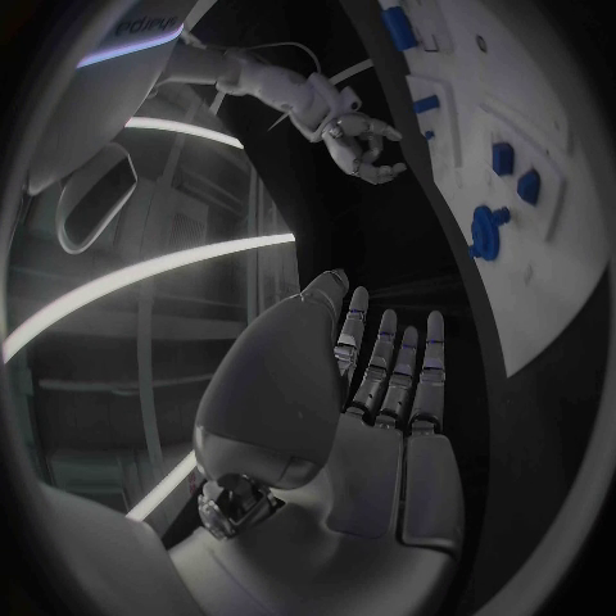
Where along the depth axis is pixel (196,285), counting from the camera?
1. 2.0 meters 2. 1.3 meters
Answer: 1. 2.0 meters
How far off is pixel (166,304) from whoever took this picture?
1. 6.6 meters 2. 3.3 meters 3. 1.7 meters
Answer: 3. 1.7 meters
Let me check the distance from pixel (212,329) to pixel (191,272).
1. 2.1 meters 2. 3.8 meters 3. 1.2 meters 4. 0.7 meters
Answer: 4. 0.7 meters
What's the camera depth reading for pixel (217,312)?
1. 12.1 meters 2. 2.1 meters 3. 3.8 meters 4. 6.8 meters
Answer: 2. 2.1 meters
